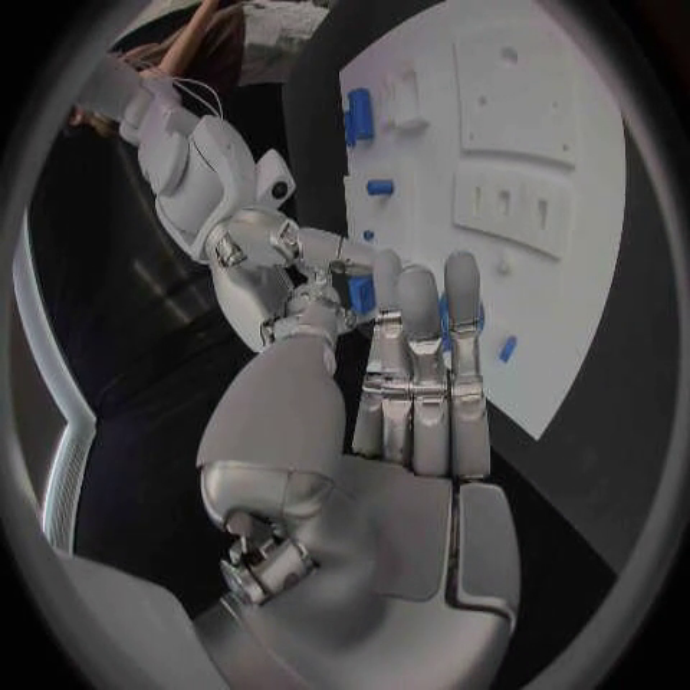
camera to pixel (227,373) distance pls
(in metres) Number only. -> 1.009
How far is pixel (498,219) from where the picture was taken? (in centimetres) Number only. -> 13.4
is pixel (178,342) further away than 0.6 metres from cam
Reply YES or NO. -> YES
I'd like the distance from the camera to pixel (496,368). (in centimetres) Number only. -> 19.0
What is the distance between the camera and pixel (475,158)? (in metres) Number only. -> 0.132
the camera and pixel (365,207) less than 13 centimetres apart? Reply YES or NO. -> NO
